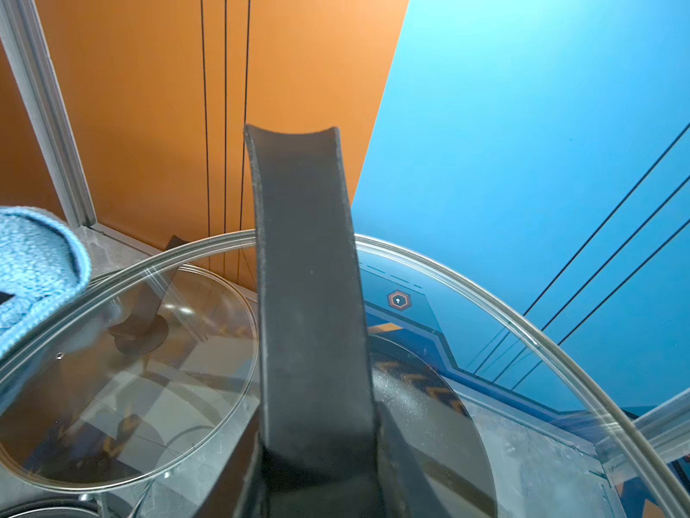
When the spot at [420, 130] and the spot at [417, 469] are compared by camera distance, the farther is the spot at [420, 130].
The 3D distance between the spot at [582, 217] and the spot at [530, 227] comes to 58 millimeters.
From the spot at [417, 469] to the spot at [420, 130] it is 403 millimeters.
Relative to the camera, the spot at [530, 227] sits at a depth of 433 millimeters.
